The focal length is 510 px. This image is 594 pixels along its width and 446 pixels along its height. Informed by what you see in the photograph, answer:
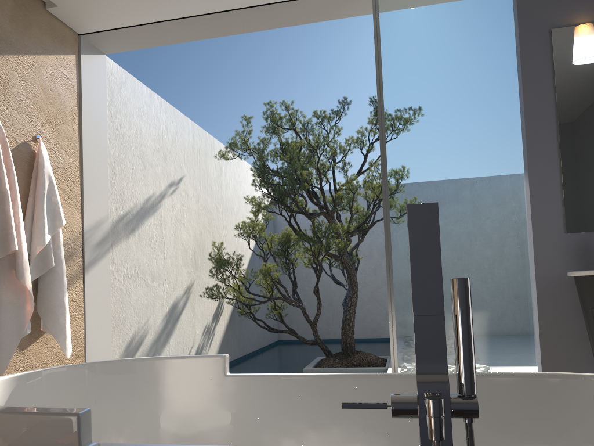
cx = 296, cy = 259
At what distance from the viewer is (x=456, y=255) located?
3.35m

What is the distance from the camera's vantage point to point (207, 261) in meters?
6.38

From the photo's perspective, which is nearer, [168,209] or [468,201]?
[468,201]

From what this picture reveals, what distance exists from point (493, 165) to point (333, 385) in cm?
218

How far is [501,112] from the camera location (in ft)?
10.9

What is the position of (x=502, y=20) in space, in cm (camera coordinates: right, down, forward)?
(134, -157, 336)

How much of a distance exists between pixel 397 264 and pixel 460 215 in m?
0.52

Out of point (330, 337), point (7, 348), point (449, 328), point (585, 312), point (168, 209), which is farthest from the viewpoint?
point (330, 337)

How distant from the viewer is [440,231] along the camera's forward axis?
3.38 meters

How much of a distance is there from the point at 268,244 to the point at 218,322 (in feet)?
3.89

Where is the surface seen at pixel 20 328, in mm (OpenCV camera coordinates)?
(-1673, 414, 3098)

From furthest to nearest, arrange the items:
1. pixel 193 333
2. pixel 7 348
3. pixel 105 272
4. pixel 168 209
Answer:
pixel 193 333 → pixel 168 209 → pixel 105 272 → pixel 7 348

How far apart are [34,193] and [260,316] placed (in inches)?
213

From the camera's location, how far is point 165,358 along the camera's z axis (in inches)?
76.0

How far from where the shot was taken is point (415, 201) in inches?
135

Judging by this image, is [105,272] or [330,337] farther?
[330,337]

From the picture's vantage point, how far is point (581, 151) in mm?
3107

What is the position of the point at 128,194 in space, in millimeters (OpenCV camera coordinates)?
(-1515, -593, 4613)

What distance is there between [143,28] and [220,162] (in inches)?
122

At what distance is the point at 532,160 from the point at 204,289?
4110mm

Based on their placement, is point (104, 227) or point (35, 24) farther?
point (104, 227)

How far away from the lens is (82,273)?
3894 mm

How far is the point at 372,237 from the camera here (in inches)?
366
